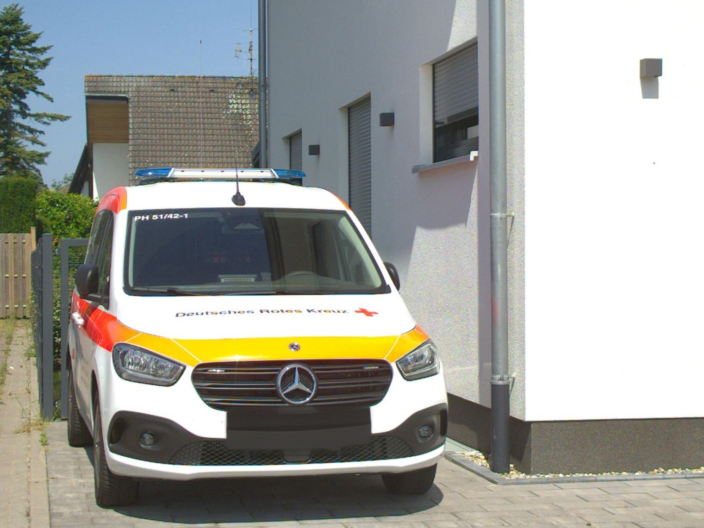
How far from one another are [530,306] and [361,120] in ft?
21.0

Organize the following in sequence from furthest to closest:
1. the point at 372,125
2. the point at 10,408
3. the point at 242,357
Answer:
the point at 372,125 > the point at 10,408 > the point at 242,357

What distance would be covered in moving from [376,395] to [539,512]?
1.13m

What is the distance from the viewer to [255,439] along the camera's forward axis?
759 centimetres

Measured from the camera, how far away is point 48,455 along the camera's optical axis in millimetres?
10513

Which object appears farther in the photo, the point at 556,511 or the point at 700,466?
the point at 700,466

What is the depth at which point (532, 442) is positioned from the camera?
942cm

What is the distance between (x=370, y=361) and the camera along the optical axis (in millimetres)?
7700

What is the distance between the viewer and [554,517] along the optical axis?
8.10 m

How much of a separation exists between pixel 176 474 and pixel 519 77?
3408 mm

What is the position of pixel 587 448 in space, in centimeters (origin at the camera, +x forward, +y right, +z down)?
(928, 137, 107)

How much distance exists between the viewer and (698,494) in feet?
29.0

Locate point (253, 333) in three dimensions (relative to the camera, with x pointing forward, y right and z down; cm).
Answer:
(778, -48, 34)

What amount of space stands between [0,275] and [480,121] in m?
25.5

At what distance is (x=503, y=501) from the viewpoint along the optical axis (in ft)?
28.1

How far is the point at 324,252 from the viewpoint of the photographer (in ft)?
36.3

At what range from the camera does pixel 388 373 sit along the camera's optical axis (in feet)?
25.4

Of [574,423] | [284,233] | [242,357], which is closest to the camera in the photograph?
[242,357]

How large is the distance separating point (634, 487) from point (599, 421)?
48 cm

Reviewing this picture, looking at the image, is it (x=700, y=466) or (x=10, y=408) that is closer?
(x=700, y=466)

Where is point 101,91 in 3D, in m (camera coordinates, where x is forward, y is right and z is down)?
(59.43, -9.42, -6.44)

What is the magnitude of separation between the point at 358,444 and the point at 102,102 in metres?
55.3

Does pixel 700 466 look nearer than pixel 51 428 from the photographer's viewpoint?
Yes
